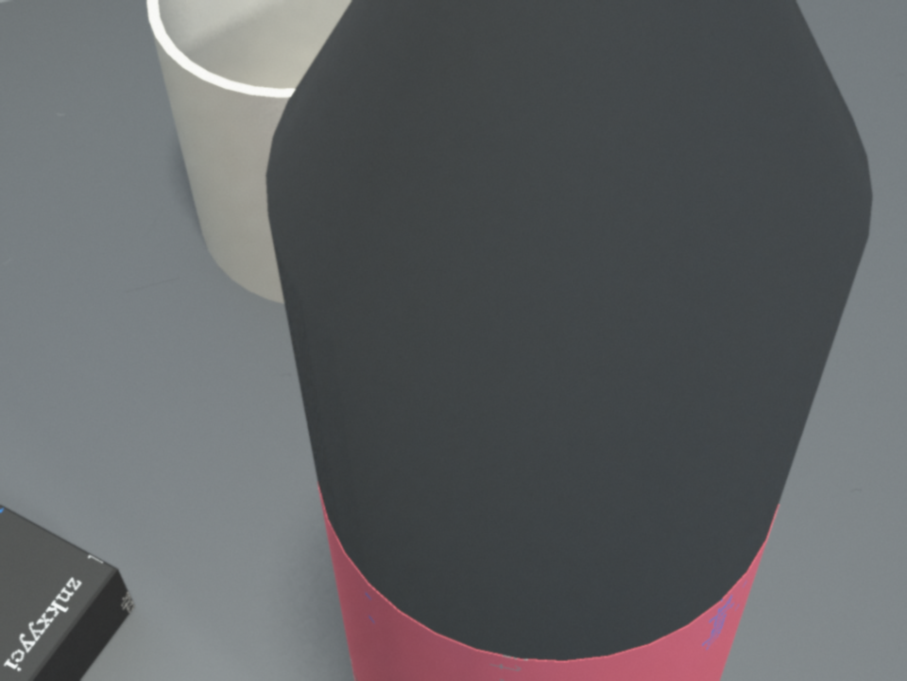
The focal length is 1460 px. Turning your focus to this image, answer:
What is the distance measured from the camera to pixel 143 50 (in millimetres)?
562

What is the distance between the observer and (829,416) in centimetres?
46.1

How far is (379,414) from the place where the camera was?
204 mm

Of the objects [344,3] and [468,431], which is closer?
[468,431]

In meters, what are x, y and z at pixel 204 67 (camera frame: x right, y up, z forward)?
(-0.083, 0.091, 0.486)

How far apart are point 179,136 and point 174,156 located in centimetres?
7.1

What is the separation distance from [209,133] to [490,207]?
272mm

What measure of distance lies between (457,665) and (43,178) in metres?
0.32

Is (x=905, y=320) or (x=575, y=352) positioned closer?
(x=575, y=352)

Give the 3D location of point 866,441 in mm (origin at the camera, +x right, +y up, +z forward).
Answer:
(129, -31, 456)

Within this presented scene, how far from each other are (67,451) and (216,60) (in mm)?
139

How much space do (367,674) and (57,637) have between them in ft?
0.41

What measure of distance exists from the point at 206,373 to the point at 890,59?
0.28 metres

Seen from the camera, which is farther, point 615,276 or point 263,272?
point 263,272

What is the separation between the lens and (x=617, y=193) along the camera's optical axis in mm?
174

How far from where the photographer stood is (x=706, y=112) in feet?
0.57

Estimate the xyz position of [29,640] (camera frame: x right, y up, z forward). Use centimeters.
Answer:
(-11.4, -8.1, 39.4)

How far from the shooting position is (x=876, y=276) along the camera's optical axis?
19.40 inches

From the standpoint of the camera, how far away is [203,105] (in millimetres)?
424

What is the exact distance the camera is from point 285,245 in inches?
8.00

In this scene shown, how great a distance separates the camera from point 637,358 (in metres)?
0.18
